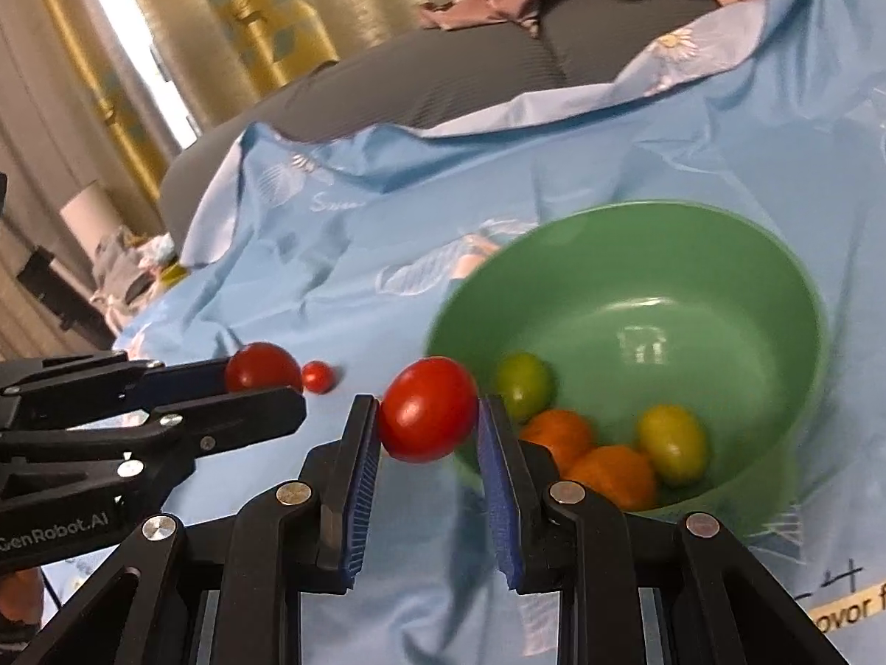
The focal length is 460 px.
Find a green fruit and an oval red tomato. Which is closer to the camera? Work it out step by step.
Green fruit: at (670, 435), depth ≈ 18.7 cm
Oval red tomato: at (432, 402), depth ≈ 11.1 cm
Compare the depths: 11.1 < 18.7
Answer: oval red tomato
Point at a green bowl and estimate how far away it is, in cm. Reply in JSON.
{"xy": [645, 305], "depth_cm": 28.1}
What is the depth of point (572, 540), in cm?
6.8
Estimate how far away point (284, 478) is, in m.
0.310
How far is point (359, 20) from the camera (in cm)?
94.4
